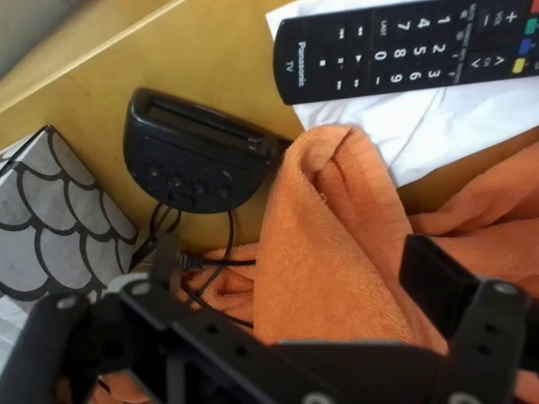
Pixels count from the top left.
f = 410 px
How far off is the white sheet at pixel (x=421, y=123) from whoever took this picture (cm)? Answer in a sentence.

Seen from the camera, the white sheet at pixel (x=421, y=123) lies at a depth of 26.1 centimetres.

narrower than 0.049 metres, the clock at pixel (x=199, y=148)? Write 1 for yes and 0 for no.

0

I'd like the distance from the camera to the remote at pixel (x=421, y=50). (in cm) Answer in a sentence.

Relative to the camera, the remote at pixel (x=421, y=50) sits at a depth of 23.2 centimetres.

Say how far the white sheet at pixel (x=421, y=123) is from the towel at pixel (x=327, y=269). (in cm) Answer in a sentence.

distance from the white sheet at pixel (x=421, y=123) to the towel at pixel (x=327, y=269) is roughly 11.1 centimetres

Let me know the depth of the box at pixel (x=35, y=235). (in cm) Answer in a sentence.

Along the camera's viewing axis, the box at pixel (x=35, y=235) is 23.6 centimetres out.

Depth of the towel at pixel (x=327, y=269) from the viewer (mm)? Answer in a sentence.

The distance from the camera to the towel at pixel (x=327, y=269) is 266 millimetres.

